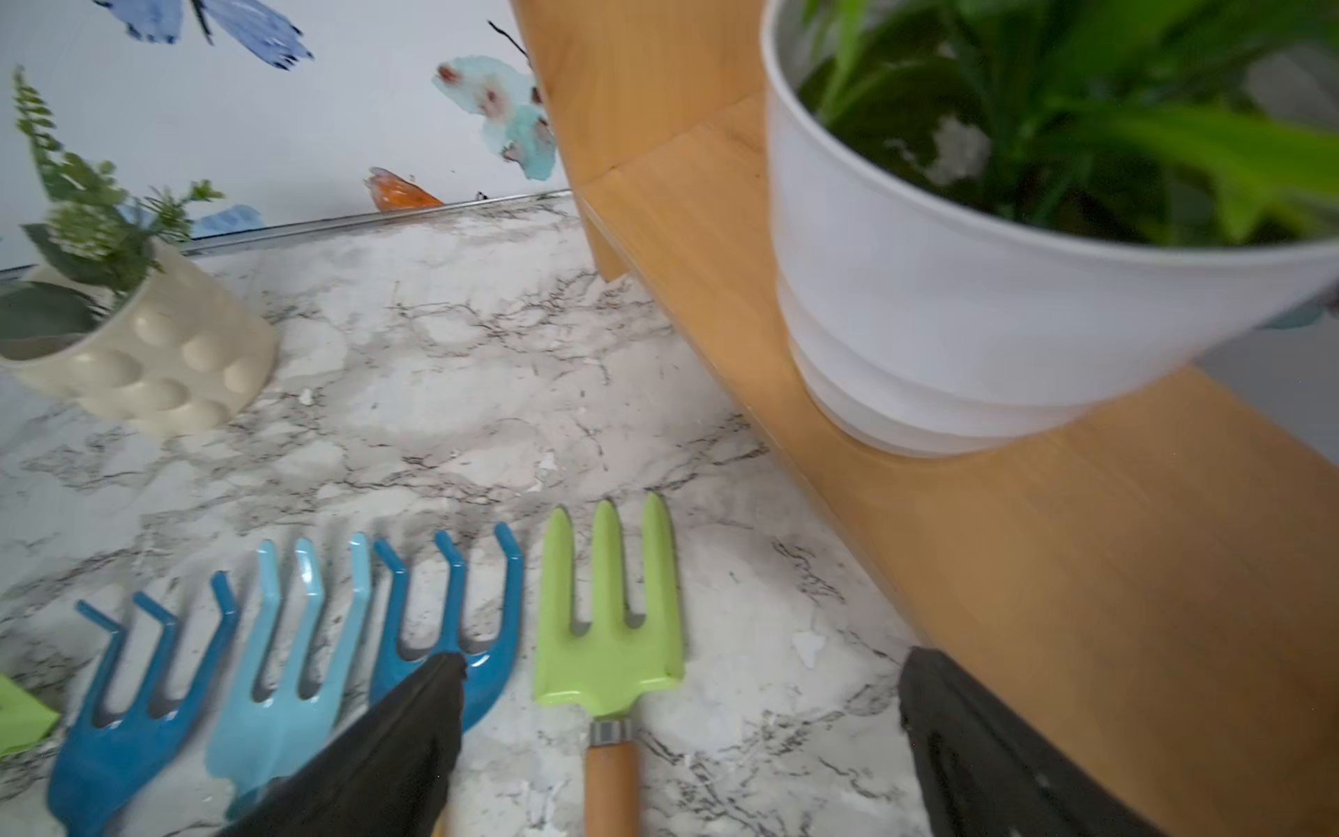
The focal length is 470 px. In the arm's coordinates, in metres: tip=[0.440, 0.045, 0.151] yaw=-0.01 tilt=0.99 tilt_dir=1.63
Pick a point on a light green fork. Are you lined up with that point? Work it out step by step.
Light green fork: at (611, 664)
Spot straight below the gripper: (700, 697)
Offset right in the picture ~ -0.040 m
Offset up in the picture ~ 0.012 m
Picture right, in the arm's axes = (cos(yaw), sin(yaw)) = (cos(-0.01), sin(-0.01)) = (1.000, -0.010)
Picture up, in the arm's axes = (-sin(yaw), cos(yaw)) = (0.010, 1.000)
Move = offset right * picture right + offset up * picture up = -0.040 * (1.000, -0.010) + 0.012 * (0.010, 1.000) = (-0.040, 0.012) m
Goal = tip + move = (0.440, 0.045) + (-0.040, 0.012) = (0.400, 0.057) m
Distance to move = sqrt((-0.040)**2 + 0.012**2) = 0.042 m
Lined up (within 0.02 m)? 0.042 >= 0.02, so no
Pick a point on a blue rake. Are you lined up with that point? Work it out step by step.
Blue rake: at (127, 762)
Spot straight below the gripper: (700, 697)
Offset right in the picture ~ -0.273 m
Offset up in the picture ~ -0.029 m
Picture right, in the arm's axes = (cos(yaw), sin(yaw)) = (cos(-0.01), sin(-0.01)) = (1.000, -0.010)
Picture up, in the arm's axes = (-sin(yaw), cos(yaw)) = (0.010, 1.000)
Move = offset right * picture right + offset up * picture up = -0.273 * (1.000, -0.010) + (-0.029) * (0.010, 1.000) = (-0.273, -0.026) m
Goal = tip + move = (0.440, 0.045) + (-0.273, -0.026) = (0.167, 0.019) m
Distance to move = sqrt((-0.273)**2 + (-0.026)**2) = 0.274 m
Lined up (within 0.02 m)? 0.274 >= 0.02, so no
